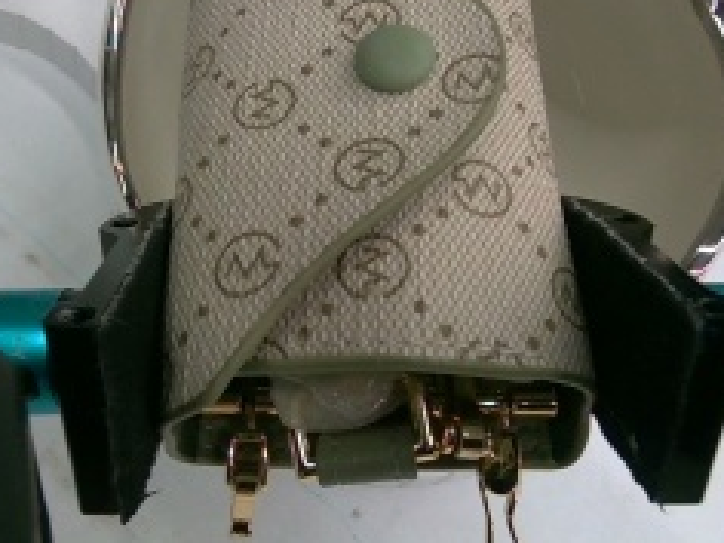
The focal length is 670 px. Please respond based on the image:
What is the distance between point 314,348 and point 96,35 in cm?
17.2

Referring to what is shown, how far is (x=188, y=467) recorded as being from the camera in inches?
6.84

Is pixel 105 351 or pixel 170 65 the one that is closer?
pixel 105 351

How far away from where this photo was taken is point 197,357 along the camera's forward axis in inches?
3.29

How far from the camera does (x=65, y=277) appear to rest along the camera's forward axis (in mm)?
185

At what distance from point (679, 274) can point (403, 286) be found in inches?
1.30

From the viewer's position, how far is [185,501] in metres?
0.170

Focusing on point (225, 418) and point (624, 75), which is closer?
point (225, 418)

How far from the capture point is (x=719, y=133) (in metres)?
0.135

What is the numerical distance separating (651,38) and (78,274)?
6.12 inches

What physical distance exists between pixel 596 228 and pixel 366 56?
0.129 feet

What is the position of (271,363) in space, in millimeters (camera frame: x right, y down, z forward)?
(-11, 11, 82)

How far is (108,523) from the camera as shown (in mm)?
163

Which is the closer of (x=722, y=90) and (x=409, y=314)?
(x=409, y=314)

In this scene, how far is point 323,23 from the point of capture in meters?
0.099

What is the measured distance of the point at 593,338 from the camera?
3.67 inches

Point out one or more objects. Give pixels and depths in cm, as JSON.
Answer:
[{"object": "green snap", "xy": [397, 62], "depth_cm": 9.3}, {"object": "white bowl", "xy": [621, 56], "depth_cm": 14.8}, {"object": "beige key pouch", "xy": [363, 176], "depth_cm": 8.9}]

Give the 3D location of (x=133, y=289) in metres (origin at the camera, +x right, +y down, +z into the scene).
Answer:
(-0.028, 0.002, 0.080)
